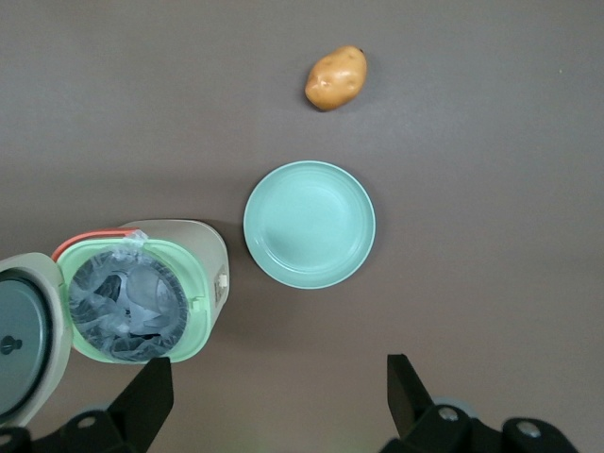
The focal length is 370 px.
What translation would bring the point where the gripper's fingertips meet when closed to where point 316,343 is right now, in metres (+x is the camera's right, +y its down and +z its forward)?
(0.028, 0.147, 0.466)

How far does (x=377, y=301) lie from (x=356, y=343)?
0.084 m

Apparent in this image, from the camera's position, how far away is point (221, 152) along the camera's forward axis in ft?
1.815

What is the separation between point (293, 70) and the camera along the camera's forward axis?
0.525 meters

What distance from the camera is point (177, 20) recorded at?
0.514 m

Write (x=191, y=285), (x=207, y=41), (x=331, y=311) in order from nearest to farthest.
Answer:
(x=191, y=285) < (x=207, y=41) < (x=331, y=311)

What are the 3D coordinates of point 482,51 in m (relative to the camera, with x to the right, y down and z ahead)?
(0.251, -0.251, 0.513)

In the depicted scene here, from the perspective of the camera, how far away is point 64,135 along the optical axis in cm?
55.3

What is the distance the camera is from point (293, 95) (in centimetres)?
53.3

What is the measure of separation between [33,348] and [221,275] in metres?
0.221

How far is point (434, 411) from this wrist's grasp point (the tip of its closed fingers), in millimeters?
74

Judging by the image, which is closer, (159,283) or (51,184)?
(159,283)

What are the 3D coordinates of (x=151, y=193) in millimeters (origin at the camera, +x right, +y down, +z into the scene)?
(-243, -52, 569)

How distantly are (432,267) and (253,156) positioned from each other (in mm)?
335

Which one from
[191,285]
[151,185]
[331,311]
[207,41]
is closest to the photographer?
[191,285]

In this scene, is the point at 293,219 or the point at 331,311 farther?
the point at 331,311

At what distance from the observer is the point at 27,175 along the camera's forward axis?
1.863ft

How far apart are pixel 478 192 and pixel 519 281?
168 mm

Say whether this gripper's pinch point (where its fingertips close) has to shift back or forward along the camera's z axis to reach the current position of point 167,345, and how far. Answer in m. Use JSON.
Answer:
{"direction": "forward", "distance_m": 0.276}

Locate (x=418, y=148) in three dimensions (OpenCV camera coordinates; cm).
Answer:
(16.9, -11.8, 54.5)

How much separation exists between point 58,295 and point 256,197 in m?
0.278

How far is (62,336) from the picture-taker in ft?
1.365

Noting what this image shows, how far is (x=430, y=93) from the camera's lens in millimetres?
528

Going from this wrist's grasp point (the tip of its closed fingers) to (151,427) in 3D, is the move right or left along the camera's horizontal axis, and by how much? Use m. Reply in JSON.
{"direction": "left", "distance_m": 0.042}

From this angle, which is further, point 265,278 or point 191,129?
point 265,278

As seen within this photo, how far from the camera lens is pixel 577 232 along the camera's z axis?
0.568m

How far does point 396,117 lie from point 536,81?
0.674ft
